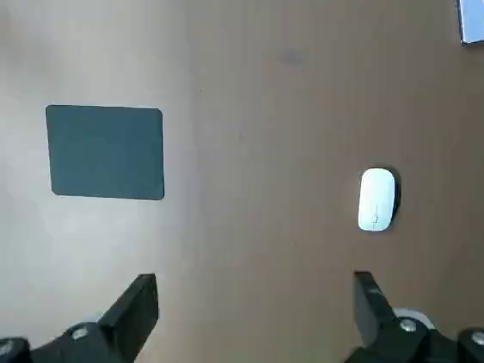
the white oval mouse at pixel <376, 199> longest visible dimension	11.2 centimeters
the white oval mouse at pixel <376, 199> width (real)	5.8 centimeters
